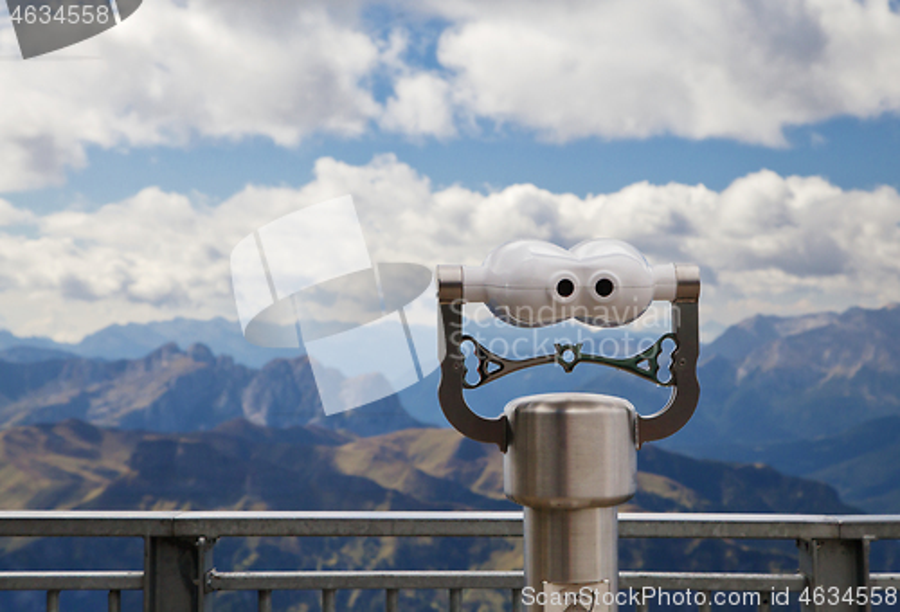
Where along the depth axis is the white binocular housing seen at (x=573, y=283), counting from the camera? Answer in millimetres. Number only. 1741
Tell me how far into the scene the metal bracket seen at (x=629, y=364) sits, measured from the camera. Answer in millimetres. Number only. 1858
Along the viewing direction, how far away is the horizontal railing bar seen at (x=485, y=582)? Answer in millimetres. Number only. 2680
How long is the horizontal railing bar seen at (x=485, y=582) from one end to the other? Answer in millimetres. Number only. 1506
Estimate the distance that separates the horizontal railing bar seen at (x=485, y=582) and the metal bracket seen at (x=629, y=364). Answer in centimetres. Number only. 103.9
